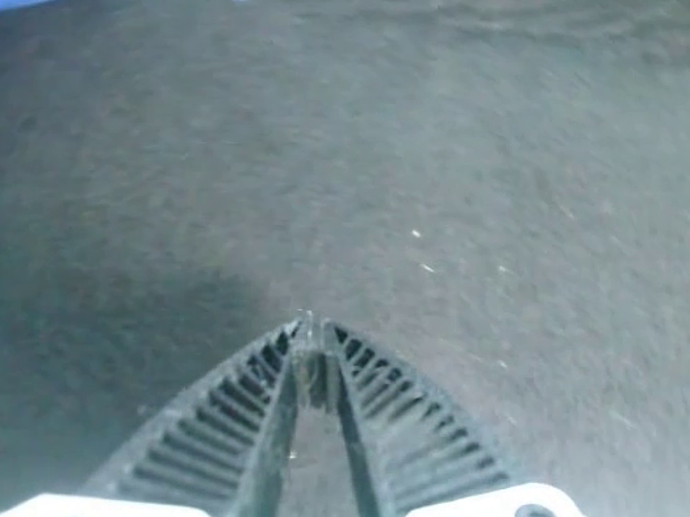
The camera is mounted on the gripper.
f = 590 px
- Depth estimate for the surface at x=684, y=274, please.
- The surface at x=684, y=274 appears at a camera distance of 173 millimetres.
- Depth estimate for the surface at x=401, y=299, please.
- The surface at x=401, y=299 appears at a camera distance of 156 millimetres.
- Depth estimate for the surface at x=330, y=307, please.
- The surface at x=330, y=307 appears at a camera distance of 152 millimetres.
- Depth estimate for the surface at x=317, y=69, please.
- The surface at x=317, y=69 appears at a camera distance of 165 millimetres.
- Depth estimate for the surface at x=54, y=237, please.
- The surface at x=54, y=237 appears at a camera distance of 144 millimetres.
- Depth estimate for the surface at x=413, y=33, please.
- The surface at x=413, y=33 appears at a camera distance of 172 millimetres.
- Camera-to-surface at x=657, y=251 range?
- The camera is separated from the surface at x=657, y=251 by 173 millimetres.
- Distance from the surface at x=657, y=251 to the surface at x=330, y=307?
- A straight line from the surface at x=330, y=307 to the surface at x=657, y=251 would be 100 millimetres long.
